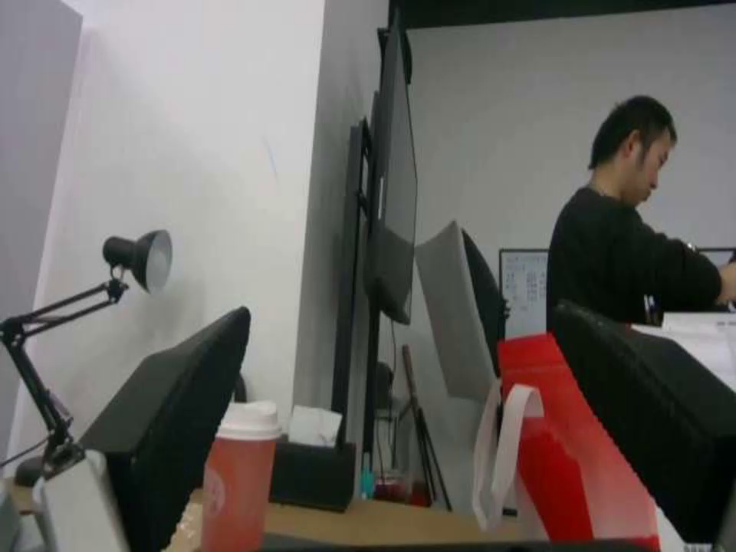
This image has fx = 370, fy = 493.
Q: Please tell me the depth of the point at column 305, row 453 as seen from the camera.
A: 828 millimeters
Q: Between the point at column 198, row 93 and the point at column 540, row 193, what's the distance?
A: 2819 millimeters
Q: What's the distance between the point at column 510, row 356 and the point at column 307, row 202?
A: 739 millimeters
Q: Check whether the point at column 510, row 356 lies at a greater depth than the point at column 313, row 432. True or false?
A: false
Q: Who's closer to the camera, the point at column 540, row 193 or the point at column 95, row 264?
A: the point at column 95, row 264
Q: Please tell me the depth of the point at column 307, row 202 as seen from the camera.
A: 1031 millimeters
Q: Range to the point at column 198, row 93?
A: 1132 millimeters
